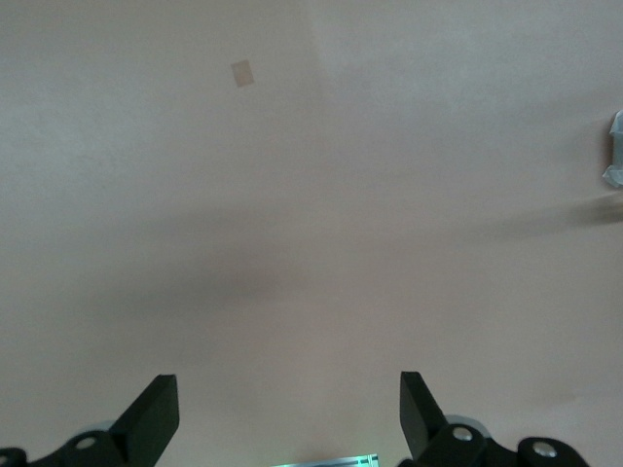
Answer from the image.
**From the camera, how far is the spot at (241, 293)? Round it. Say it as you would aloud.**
fifty-seven centimetres

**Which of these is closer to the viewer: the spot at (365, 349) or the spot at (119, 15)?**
the spot at (119, 15)

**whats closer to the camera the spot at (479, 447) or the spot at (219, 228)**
the spot at (479, 447)

